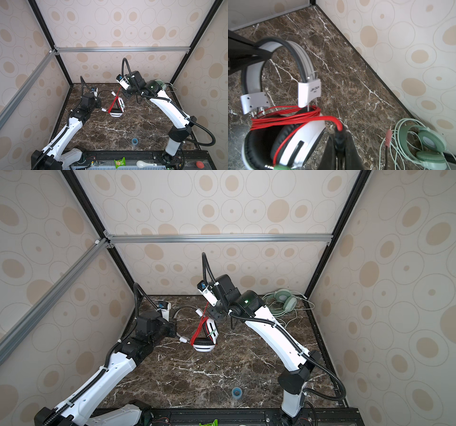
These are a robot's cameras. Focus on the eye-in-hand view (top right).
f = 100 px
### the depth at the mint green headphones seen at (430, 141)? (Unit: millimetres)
Looks like 465 mm.

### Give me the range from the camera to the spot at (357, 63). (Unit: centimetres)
Its depth is about 55.8 cm.

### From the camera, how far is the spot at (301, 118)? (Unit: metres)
That's 0.157 m.

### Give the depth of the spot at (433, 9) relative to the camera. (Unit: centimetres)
29.9 cm, roughly.

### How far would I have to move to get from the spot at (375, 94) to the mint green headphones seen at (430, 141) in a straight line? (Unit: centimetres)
32.1 cm

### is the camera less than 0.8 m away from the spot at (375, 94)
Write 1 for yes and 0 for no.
1

